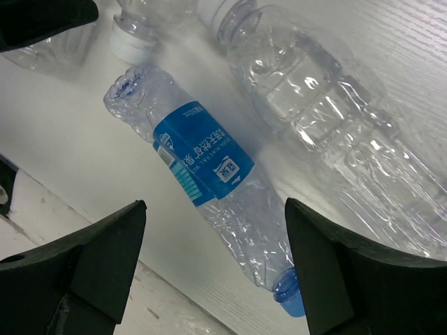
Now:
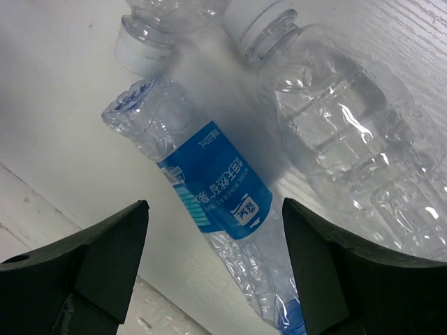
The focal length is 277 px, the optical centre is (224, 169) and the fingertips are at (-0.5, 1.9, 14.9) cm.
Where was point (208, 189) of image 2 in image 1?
[193, 151]
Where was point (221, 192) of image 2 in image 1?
[204, 154]
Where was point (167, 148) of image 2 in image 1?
[156, 119]
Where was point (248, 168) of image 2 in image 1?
[230, 139]
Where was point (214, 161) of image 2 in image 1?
[198, 129]
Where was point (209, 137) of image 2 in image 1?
[193, 110]
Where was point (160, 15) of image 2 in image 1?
[146, 14]
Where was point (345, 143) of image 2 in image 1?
[314, 111]
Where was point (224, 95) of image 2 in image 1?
[206, 81]
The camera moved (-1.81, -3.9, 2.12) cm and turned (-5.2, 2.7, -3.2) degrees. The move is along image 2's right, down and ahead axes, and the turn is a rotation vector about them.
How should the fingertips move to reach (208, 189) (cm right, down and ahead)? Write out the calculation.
Match in image 1: (193, 151)
Lens distortion: small
With the camera's turn undone = (193, 151) rotated by (5.2, -2.7, 3.2) degrees = (181, 123)
Disparity in y = 123 - 189 = -66 px
Pixels from centre = 123 - 169 = -46 px
Depth = (focal length * move down - pixels from centre * move ahead) / disparity = (277 * (-3.9) - (-46) * 2.12) / (-66) = (-1080.3 - (-97.52)) / (-66) = -982.78 / (-66) = 14.9 cm
Right of the camera = (x - centre x) * depth / focal length = (208 - 224) * 14.9 / 277 = -0.9 cm
Down from the camera = (y - centre y) * depth / focal length = (189 - 169) * 14.9 / 277 = 1.1 cm
From the fingertips = (right, down, depth) - fingertips = (-0.9, 1.1, 14.9) - (-0.5, 1.9, 14.9) = (-0.4, -0.8, 0.0) cm
Between the fingers? maybe
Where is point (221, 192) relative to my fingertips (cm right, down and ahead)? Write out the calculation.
Match in image 1: (204, 154)
Lens distortion: small
With the camera's turn undone = (204, 154) rotated by (5.2, -2.7, 3.2) degrees = (192, 127)
Disparity in y = 127 - 192 = -65 px
Pixels from centre = 127 - 169 = -42 px
Depth = (focal length * move down - pixels from centre * move ahead) / disparity = (277 * (-3.9) - (-42) * 2.12) / (-65) = (-1080.3 - (-89.04)) / (-65) = -991.26 / (-65) = 15.3 cm
Right of the camera = (x - centre x) * depth / focal length = (221 - 224) * 15.3 / 277 = -0.2 cm
Down from the camera = (y - centre y) * depth / focal length = (192 - 169) * 15.3 / 277 = 1.3 cm
From the fingertips = (right, down, depth) - fingertips = (-0.2, 1.3, 15.3) - (-0.5, 1.9, 14.9) = (0.3, -0.6, 0.4) cm
Between the fingers? maybe
